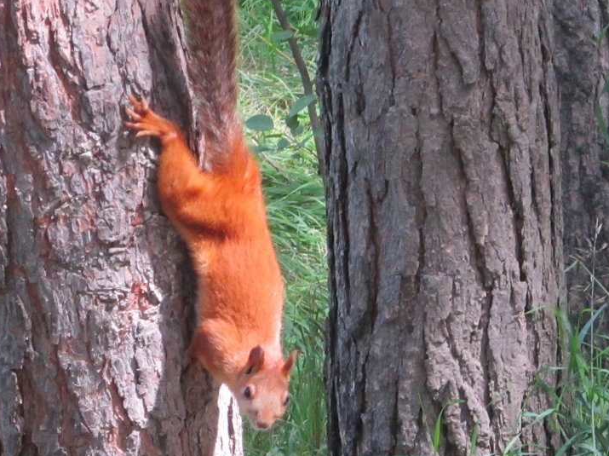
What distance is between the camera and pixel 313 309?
708 cm

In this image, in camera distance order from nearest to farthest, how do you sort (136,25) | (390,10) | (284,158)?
(136,25) < (390,10) < (284,158)

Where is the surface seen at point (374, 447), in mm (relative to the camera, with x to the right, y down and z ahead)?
(161, 506, 4774)

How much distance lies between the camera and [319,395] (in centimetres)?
613

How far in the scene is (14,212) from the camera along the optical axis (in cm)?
369

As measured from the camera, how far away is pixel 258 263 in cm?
469

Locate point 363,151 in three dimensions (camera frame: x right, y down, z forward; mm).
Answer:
(132, -172, 4644)

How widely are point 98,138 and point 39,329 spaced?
0.39m

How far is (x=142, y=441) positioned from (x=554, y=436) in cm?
114

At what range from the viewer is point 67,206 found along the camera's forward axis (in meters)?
3.70

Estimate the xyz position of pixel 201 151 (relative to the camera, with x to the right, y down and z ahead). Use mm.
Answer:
(-210, -156, 4206)

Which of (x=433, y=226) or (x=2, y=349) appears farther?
(x=433, y=226)

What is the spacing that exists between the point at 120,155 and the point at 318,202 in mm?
5226

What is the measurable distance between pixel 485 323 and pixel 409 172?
0.38m

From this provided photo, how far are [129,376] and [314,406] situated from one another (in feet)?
7.24

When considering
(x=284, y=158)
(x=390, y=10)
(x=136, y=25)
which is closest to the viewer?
(x=136, y=25)

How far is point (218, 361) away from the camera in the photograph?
4210 millimetres

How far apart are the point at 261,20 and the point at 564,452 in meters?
7.02

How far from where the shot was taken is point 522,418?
4.68 metres

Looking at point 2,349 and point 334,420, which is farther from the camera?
point 334,420

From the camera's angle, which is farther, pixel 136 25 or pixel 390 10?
pixel 390 10

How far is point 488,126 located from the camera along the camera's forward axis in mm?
4470

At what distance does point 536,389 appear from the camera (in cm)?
471
